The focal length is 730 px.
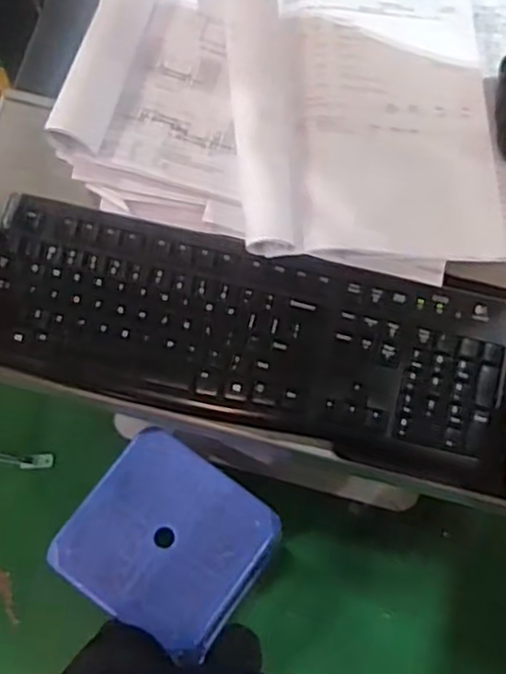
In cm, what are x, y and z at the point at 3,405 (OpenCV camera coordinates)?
(-55.3, 15.2, 159.2)

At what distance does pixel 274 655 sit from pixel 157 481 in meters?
0.677

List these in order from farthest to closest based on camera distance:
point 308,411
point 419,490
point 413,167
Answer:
1. point 419,490
2. point 413,167
3. point 308,411

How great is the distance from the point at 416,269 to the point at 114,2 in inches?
14.31

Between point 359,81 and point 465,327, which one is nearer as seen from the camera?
point 465,327

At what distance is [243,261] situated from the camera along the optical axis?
618 millimetres

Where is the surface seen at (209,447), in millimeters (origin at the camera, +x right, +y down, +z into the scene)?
(-87, 220, 1446)

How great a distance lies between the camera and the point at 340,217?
0.622 metres

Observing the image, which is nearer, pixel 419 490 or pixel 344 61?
pixel 344 61

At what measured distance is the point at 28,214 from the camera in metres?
0.628

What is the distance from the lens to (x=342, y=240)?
61.5 centimetres

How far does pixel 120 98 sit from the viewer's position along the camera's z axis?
0.656 metres

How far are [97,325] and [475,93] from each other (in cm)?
40.6

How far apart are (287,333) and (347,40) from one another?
0.290 meters

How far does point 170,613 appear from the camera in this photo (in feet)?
3.388

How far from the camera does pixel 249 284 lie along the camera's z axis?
2.006ft

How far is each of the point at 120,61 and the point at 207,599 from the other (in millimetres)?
733

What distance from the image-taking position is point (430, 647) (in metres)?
1.507

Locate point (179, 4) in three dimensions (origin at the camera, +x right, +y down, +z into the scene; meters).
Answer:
(-0.069, -0.314, 0.703)

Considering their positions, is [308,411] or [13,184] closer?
[308,411]

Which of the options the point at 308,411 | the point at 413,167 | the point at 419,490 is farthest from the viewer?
the point at 419,490

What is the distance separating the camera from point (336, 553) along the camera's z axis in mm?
1569

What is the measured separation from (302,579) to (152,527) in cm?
62.0
